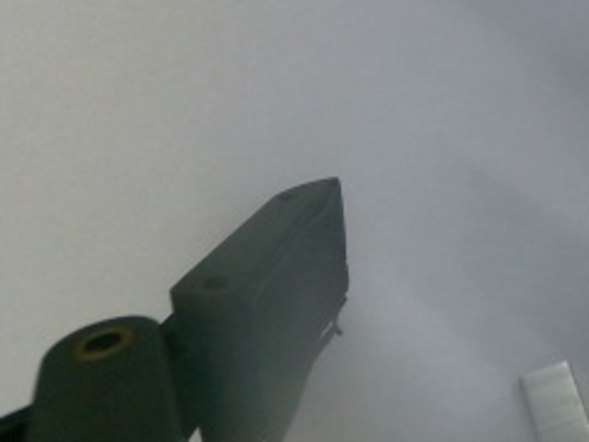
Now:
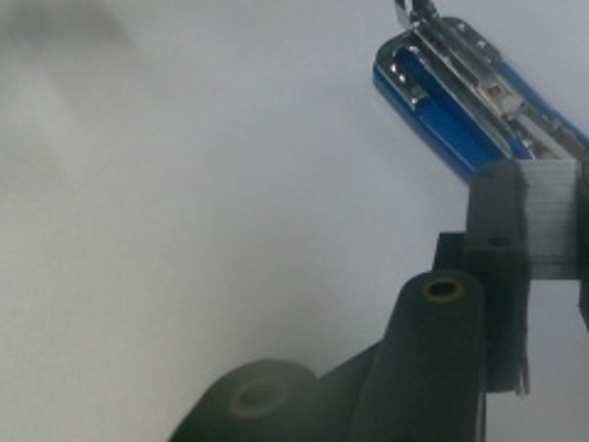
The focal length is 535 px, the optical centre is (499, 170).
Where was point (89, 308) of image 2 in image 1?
[49, 92]
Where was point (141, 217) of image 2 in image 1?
[86, 5]
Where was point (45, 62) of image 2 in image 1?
out of view
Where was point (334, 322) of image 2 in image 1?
[319, 57]
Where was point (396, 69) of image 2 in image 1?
out of view
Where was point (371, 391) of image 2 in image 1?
on the gripper
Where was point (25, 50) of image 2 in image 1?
out of view
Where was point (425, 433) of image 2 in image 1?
on the gripper
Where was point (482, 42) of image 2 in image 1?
out of view
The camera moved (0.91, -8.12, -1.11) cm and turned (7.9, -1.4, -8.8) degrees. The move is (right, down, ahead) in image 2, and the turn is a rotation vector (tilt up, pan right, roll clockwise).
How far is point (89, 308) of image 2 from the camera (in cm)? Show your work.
In image 1: (49, 92)
Lens distortion: small
With the camera's turn undone = (49, 92) rotated by (-7.9, 1.4, 8.8) degrees = (90, 103)
Shift in y = 103 - 308 = -205 px
Pixels from centre = 103 - 170 = -67 px
Depth = (focal length · move down - pixels from centre · move ahead) / shift = (535 · (-8.12) - (-67) · (-1.11)) / (-205) = (-4344.2 - 74.37) / (-205) = -4418.57 / (-205) = 21.6 cm
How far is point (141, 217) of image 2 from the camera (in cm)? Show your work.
In image 1: (86, 5)
Lens distortion: small
With the camera's turn undone = (86, 5) rotated by (-7.9, 1.4, 8.8) degrees = (145, 29)
Shift in y = 29 - 217 = -188 px
Pixels from centre = 29 - 170 = -141 px
Depth = (focal length · move down - pixels from centre · move ahead) / shift = (535 · (-8.12) - (-141) · (-1.11)) / (-188) = (-4344.2 - 156.51) / (-188) = -4500.71 / (-188) = 23.9 cm
